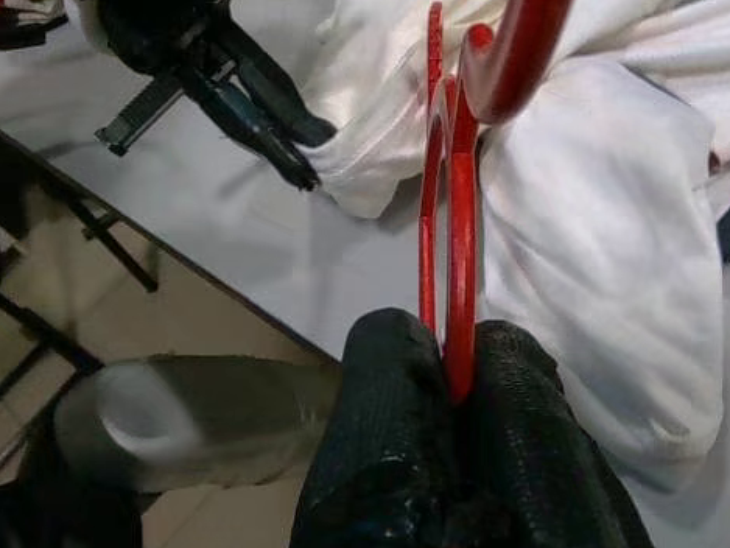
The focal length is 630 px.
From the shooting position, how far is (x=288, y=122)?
265mm

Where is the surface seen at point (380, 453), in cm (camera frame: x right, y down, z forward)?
(0.1, 1.7, 6.0)

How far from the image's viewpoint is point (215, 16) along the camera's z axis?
25.5 centimetres

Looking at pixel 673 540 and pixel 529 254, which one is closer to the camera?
pixel 673 540

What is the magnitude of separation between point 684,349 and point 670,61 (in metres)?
0.121

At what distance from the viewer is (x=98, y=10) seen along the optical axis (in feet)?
0.835

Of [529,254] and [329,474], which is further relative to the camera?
[529,254]

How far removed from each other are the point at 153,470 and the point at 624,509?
381mm

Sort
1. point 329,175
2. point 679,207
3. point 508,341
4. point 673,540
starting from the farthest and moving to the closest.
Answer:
point 329,175 → point 679,207 → point 673,540 → point 508,341

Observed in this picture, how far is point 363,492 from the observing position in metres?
0.058

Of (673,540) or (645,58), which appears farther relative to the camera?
(645,58)

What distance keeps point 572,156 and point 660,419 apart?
105 millimetres

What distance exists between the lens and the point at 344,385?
0.245 feet

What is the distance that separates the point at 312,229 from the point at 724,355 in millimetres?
191

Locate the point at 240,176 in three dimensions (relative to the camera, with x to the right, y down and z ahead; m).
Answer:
(-0.071, -0.055, 0.362)

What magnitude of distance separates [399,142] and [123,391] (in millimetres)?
223

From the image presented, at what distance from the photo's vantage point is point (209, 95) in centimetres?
26.0

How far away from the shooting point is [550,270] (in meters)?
0.235

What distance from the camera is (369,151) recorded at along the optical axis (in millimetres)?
260

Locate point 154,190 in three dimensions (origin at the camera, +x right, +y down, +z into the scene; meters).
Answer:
(-0.124, -0.049, 0.379)

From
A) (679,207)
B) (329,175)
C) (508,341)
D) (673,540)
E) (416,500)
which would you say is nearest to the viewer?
(416,500)

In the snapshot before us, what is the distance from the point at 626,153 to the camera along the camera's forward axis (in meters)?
0.238

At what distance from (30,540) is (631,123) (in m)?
0.337
